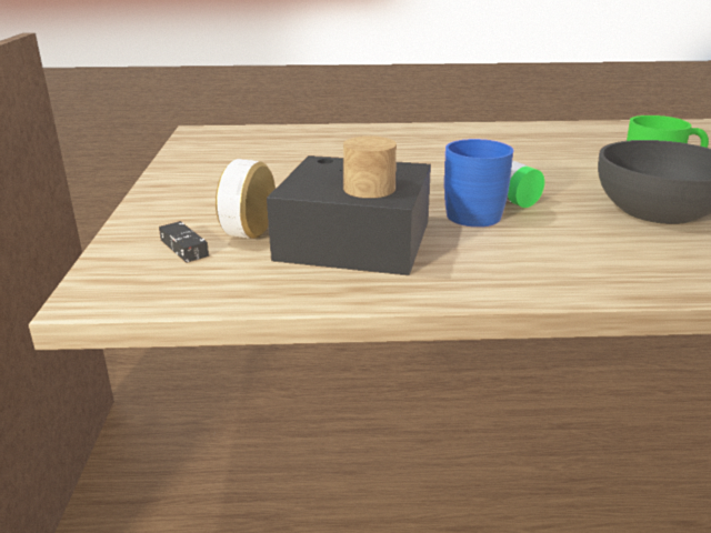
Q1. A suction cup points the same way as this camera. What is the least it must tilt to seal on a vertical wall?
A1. 27 degrees.

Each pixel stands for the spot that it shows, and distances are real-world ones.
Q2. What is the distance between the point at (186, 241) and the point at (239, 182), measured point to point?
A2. 8.3cm.

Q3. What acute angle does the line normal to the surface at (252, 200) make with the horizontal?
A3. 0 degrees.

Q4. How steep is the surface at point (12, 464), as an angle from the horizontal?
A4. 90 degrees.

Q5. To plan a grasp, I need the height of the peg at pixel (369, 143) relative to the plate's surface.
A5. 4.7cm.

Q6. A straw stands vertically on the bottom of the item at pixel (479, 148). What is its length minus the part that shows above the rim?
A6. 7.8cm.

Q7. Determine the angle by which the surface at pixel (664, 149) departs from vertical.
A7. 4 degrees.

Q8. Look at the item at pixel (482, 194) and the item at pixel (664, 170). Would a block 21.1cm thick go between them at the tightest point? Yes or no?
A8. No.

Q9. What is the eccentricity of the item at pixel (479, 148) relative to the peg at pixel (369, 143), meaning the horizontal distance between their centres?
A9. 15.9cm.

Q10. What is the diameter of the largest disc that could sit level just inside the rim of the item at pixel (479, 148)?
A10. 7.1cm.

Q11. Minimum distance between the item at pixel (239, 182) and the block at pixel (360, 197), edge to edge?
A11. 2.6cm.

